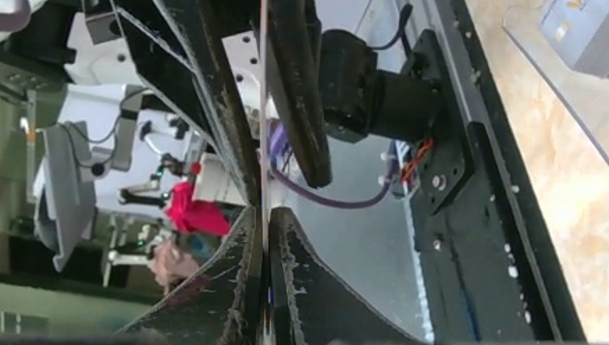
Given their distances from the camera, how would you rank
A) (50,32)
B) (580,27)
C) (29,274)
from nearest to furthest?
(580,27)
(50,32)
(29,274)

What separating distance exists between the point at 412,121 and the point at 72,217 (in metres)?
0.56

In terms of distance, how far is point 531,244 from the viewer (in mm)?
415

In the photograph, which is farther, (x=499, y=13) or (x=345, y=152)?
(x=345, y=152)

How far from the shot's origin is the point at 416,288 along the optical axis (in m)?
0.56

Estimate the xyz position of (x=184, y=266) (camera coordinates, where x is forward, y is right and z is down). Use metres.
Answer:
(3.473, -0.693, 0.535)

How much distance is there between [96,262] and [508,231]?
3.95 meters

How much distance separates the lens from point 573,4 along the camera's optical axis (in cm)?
34.3

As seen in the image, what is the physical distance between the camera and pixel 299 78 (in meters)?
0.15

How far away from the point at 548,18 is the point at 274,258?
31.7 centimetres

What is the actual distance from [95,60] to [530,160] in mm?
365

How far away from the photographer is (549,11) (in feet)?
1.20

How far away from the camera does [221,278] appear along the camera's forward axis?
0.320ft

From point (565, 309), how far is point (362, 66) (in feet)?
0.86

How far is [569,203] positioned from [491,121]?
0.410ft

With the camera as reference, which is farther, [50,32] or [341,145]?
[341,145]

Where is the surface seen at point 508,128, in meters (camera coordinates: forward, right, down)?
(0.468, 0.157, -0.034)

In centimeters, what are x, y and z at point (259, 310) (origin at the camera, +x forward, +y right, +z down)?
(9.0, -0.7, 2.0)

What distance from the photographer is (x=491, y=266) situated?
0.45 m

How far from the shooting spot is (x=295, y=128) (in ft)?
0.51

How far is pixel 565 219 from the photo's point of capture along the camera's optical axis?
38.6 cm

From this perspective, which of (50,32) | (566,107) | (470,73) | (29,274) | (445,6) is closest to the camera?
(566,107)

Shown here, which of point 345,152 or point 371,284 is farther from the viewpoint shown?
point 345,152
